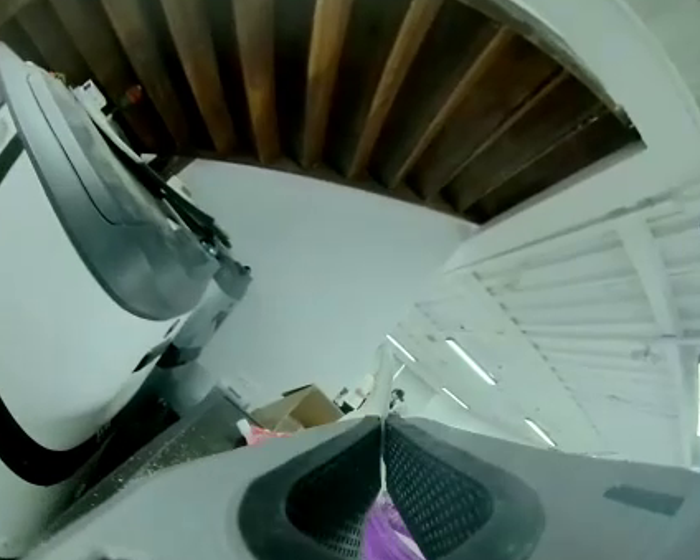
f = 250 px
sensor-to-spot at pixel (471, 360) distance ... 3.45 meters
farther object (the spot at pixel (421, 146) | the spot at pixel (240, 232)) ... the spot at pixel (240, 232)
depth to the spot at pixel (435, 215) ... 1.73 meters
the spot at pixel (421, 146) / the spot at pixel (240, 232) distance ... 1.14 meters
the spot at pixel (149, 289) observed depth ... 0.32 meters
